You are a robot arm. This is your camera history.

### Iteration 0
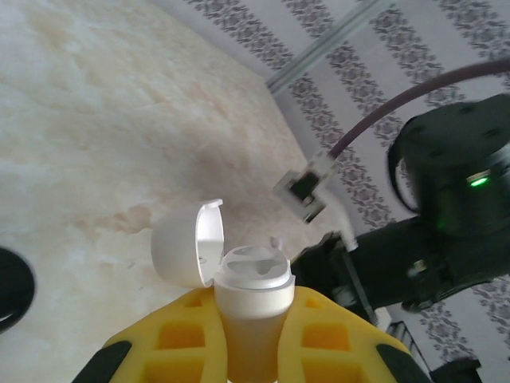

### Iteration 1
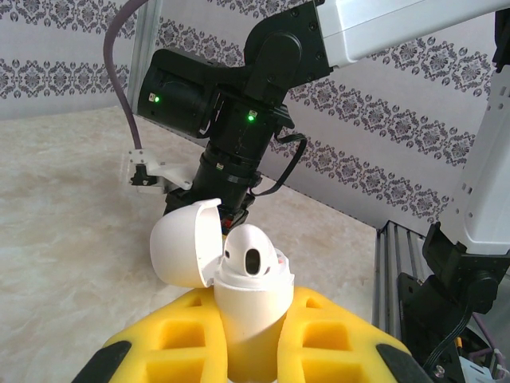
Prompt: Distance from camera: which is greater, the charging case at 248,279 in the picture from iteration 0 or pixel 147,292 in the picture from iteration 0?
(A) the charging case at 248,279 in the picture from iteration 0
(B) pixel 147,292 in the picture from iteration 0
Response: (B) pixel 147,292 in the picture from iteration 0


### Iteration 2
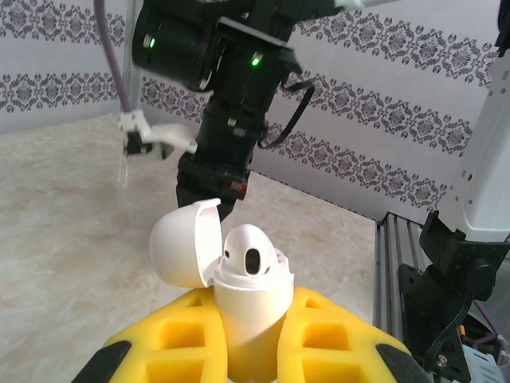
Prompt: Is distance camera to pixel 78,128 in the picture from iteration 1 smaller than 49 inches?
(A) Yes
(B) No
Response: (A) Yes

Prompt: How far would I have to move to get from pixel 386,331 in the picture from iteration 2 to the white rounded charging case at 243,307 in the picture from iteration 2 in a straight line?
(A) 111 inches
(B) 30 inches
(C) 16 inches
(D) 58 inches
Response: (C) 16 inches


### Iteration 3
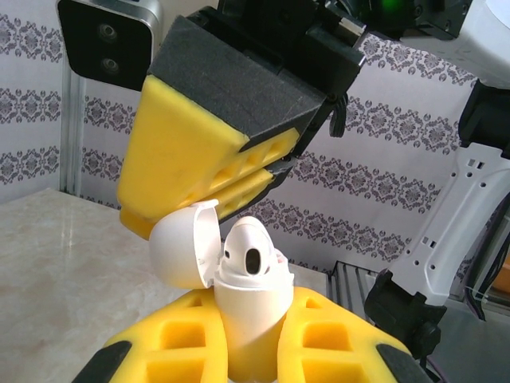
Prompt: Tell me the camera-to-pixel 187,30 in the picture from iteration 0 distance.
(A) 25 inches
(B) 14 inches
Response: (A) 25 inches

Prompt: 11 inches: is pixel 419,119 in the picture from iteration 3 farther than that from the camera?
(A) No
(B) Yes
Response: (B) Yes

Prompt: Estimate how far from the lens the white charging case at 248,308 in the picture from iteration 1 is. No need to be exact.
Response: 3 inches

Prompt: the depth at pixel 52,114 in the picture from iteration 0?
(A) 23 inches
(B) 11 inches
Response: (B) 11 inches

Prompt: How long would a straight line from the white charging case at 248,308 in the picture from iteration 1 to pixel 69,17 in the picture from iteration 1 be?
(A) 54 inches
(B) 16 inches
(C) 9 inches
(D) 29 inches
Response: (D) 29 inches

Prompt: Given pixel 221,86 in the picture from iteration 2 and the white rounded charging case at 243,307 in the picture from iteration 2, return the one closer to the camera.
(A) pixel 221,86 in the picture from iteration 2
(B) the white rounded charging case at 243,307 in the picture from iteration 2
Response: (B) the white rounded charging case at 243,307 in the picture from iteration 2

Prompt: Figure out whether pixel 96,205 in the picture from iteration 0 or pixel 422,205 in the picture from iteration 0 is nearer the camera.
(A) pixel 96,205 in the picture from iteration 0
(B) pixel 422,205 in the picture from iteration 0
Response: (B) pixel 422,205 in the picture from iteration 0

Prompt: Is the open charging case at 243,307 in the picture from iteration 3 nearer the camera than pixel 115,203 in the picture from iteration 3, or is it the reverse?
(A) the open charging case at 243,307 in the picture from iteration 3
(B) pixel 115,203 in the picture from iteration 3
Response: (A) the open charging case at 243,307 in the picture from iteration 3

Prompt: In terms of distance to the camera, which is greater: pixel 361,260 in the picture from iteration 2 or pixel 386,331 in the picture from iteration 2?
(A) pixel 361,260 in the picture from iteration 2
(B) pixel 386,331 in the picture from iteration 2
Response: (A) pixel 361,260 in the picture from iteration 2

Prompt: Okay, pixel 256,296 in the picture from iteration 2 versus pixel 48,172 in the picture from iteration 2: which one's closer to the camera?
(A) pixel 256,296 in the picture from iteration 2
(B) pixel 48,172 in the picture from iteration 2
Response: (A) pixel 256,296 in the picture from iteration 2

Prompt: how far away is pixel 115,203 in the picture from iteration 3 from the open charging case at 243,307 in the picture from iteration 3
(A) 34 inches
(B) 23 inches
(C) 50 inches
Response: (A) 34 inches

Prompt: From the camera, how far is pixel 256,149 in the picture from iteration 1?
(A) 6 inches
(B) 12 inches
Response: (B) 12 inches

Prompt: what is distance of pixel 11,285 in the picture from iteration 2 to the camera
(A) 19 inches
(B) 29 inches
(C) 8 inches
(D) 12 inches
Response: (D) 12 inches

